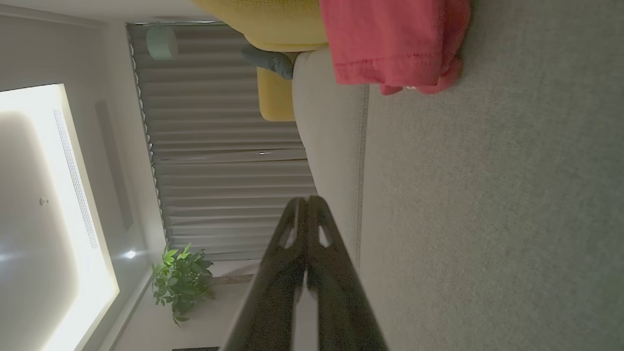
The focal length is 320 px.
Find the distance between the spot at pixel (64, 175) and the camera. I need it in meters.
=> 3.03m
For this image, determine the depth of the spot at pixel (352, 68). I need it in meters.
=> 0.25m
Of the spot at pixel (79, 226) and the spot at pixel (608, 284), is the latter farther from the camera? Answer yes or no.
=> no
